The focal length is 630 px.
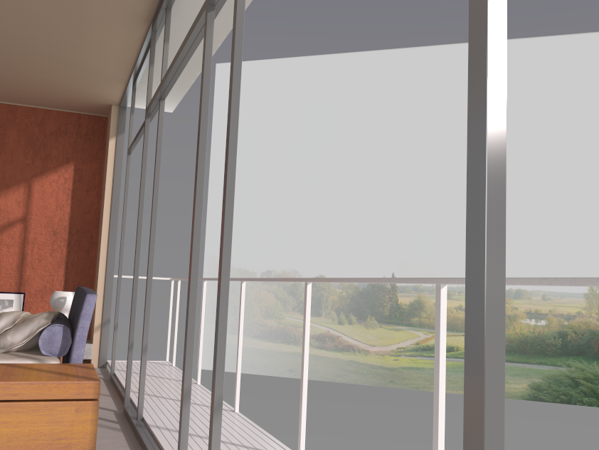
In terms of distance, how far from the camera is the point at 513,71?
2278 cm

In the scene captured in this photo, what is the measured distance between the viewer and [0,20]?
5258 millimetres

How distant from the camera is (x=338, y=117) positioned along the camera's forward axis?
2466 cm

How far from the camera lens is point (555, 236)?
21.7m

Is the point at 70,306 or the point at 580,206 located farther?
the point at 580,206

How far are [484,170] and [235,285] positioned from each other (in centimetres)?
2456

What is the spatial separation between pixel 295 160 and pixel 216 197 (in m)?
3.68

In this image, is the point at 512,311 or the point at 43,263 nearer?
the point at 43,263

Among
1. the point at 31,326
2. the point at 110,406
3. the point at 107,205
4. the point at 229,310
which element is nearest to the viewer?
the point at 31,326

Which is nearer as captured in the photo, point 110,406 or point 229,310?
point 110,406

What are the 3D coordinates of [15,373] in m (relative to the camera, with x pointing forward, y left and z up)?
(2.94, 1.33, -0.69)

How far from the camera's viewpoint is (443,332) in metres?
2.37

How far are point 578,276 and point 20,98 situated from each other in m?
19.1

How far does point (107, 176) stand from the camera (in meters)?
7.57

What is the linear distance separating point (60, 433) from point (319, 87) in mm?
23262

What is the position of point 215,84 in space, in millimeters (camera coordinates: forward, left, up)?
(26535, 3538, 5946)

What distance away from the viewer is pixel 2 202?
7651mm

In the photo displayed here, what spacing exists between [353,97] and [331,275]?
6984 millimetres

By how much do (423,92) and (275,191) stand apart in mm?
6849

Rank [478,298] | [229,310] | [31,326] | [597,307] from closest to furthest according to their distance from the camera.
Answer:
[478,298], [31,326], [597,307], [229,310]

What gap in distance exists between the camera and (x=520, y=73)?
22.7m

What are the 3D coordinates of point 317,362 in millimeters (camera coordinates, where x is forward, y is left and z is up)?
(23847, -680, -5151)

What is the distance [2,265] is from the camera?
7602mm
